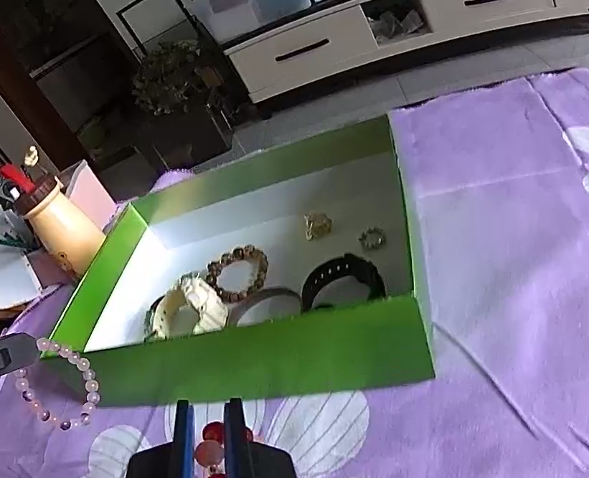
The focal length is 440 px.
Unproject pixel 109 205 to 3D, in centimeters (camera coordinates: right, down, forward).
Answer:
(-28.1, -5.7, 63.6)

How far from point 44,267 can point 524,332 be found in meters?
0.540

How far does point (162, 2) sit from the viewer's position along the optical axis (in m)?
1.863

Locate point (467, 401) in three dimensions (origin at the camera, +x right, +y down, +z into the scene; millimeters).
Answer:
(98, 84, 219)

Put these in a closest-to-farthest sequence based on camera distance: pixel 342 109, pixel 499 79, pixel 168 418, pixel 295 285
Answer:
pixel 168 418 < pixel 295 285 < pixel 499 79 < pixel 342 109

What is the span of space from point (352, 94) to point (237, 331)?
1727 mm

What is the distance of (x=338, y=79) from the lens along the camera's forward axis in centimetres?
183.6

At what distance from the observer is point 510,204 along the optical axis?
1.049 ft

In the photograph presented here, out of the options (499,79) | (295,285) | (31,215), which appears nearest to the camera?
(295,285)

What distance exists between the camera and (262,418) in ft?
0.859

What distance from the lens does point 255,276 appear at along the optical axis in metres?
0.375

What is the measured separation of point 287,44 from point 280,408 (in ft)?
5.599

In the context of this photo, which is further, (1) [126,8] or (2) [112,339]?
(1) [126,8]

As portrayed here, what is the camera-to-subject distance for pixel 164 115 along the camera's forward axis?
1931mm

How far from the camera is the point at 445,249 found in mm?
313

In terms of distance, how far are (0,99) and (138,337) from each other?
2.648 meters

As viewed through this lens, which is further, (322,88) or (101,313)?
(322,88)

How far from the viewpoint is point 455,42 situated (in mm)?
1647

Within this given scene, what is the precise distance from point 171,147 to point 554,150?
1.709 metres

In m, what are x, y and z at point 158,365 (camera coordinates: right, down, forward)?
(-0.084, 0.080, 0.260)

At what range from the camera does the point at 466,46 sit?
165.0 centimetres

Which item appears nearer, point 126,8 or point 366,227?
point 366,227

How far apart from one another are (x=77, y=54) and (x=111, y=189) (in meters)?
1.721
